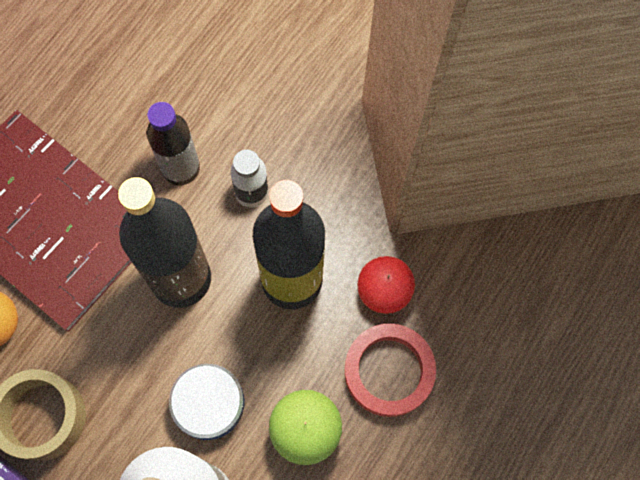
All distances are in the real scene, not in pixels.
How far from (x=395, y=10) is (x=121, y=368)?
53.2 centimetres

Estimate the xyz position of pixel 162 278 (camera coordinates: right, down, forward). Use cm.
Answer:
(-16.8, 4.1, 95.0)

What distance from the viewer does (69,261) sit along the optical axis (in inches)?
42.68

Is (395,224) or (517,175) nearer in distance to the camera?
(517,175)

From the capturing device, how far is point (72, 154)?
44.37 inches

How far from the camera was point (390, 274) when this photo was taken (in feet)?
3.39

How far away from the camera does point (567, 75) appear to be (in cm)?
75.5

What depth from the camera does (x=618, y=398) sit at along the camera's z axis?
1.06 m

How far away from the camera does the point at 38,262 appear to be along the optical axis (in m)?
1.08

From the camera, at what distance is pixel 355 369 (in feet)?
3.41

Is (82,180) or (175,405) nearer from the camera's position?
(175,405)

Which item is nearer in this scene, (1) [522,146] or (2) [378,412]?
(1) [522,146]

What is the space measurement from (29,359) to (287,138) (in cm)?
42.1

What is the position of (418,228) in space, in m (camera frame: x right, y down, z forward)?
(0.123, -0.014, 1.109)

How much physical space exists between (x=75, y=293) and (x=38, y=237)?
87mm

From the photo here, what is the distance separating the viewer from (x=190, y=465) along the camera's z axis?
79.0cm

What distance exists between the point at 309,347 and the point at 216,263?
0.513 ft
